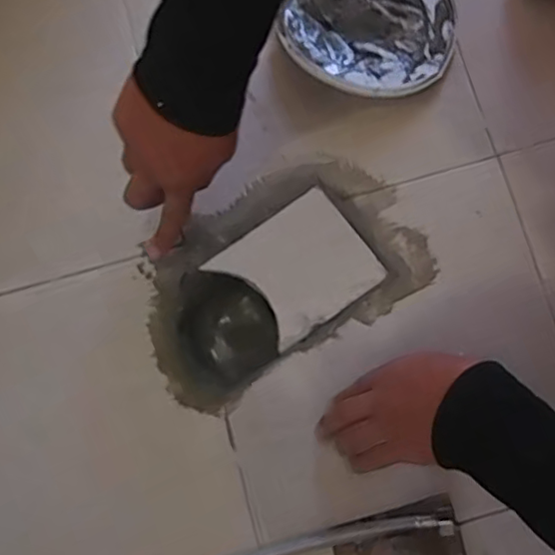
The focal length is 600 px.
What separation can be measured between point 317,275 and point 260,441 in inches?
6.02

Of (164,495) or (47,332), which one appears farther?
(47,332)

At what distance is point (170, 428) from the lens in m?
0.531

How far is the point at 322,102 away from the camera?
55.9 cm

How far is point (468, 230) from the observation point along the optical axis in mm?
522

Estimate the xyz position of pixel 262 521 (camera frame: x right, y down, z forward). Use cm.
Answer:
(-1.1, 20.3, 49.6)

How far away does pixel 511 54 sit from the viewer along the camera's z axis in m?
0.565

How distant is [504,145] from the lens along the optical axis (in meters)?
0.533

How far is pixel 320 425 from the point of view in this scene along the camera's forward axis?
1.596 feet

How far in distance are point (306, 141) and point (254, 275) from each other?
13.4 cm

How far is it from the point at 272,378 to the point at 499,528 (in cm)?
22.6

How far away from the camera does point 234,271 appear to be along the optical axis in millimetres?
545

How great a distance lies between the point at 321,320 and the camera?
0.526 meters

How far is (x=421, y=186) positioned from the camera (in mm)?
535

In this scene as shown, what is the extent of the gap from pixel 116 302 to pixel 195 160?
179mm

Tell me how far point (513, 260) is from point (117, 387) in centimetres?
37.5

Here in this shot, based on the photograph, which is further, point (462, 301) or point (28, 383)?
point (28, 383)

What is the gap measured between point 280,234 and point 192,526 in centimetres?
26.1

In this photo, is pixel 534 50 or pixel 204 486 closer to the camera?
pixel 204 486

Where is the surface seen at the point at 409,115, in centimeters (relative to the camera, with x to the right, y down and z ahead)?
(12.5, -15.2, 54.8)

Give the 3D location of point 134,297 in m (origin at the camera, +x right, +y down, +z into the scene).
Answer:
(-0.126, 0.019, 0.556)
